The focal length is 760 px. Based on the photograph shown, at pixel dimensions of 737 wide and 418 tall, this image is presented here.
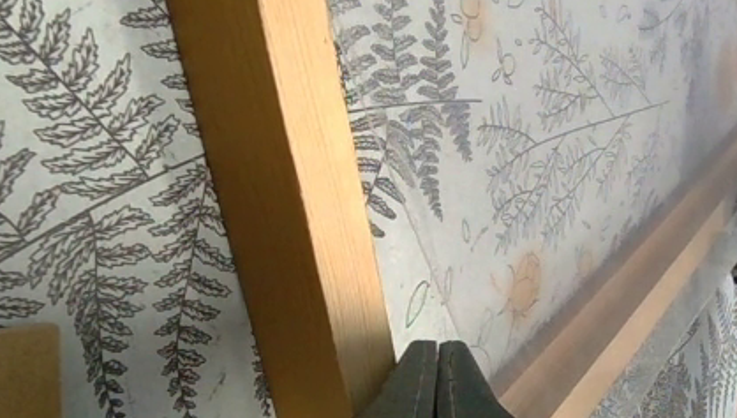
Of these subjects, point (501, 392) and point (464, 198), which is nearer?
point (464, 198)

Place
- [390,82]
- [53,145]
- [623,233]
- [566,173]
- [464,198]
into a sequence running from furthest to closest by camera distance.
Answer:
1. [623,233]
2. [566,173]
3. [464,198]
4. [390,82]
5. [53,145]

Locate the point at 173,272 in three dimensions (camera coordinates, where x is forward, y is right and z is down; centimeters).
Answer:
(12.8, -3.1, 1.1)

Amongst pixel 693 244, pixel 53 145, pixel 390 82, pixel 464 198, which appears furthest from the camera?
pixel 693 244

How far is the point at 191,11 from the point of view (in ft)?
0.402

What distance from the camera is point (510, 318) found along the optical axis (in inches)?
8.61

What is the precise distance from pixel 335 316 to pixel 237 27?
49 millimetres

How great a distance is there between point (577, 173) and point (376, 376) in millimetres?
138

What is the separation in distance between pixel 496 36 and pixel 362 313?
0.102 m

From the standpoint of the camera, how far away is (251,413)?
5.59 inches

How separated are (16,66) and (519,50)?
5.55 inches

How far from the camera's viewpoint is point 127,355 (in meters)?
0.122

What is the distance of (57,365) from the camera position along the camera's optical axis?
0.364ft

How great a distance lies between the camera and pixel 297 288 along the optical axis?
130mm

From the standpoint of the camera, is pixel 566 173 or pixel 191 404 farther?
pixel 566 173

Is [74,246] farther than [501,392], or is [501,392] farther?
[501,392]

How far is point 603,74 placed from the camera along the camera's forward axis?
261 millimetres

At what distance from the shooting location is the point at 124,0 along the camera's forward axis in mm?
119

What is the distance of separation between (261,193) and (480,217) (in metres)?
0.089

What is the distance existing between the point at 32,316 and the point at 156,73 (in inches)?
1.62

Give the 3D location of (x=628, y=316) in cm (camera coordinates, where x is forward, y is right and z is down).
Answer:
(26.8, 9.5, 3.9)

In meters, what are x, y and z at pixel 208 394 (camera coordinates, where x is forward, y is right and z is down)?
(0.134, -0.028, 0.032)

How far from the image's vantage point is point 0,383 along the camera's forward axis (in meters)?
0.104
